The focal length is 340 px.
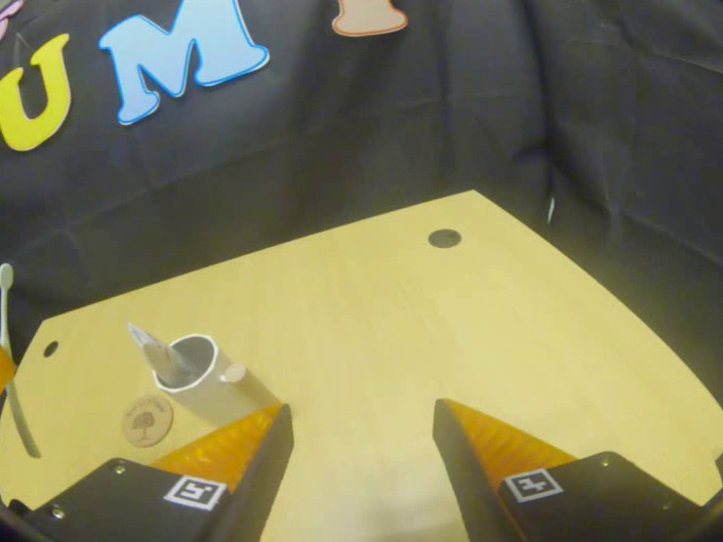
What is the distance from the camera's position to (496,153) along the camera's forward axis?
66.7 centimetres

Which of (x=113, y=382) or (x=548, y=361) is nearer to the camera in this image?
(x=548, y=361)

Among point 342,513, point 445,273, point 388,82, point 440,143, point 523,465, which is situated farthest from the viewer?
point 440,143

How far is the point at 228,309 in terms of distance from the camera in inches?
18.20

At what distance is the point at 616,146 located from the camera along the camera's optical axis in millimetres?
425

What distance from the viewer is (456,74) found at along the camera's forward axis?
554 mm

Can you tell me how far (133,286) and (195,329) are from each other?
38.3 cm

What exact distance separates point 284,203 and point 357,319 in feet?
1.17

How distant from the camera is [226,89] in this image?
0.48 meters

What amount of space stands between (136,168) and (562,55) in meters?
0.90

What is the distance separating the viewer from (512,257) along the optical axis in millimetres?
426

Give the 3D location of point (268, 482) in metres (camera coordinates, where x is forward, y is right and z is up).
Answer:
(0.091, -0.033, -0.086)

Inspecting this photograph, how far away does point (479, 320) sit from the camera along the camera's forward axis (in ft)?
1.15

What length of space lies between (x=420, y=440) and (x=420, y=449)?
10 millimetres

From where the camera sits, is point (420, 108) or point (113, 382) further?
point (420, 108)

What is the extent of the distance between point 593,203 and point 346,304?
551 mm

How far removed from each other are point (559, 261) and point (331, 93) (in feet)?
1.69

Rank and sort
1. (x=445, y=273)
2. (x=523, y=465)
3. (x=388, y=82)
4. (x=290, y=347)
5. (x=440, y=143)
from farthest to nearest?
(x=440, y=143) > (x=388, y=82) > (x=445, y=273) > (x=290, y=347) > (x=523, y=465)

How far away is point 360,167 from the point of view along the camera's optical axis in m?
0.64

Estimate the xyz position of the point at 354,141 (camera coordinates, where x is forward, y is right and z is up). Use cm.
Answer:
(60.5, -1.4, 29.0)

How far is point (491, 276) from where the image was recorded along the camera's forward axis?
40.6cm

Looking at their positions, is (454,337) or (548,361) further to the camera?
(454,337)

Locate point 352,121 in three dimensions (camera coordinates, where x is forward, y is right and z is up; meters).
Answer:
(0.582, -0.017, 0.332)
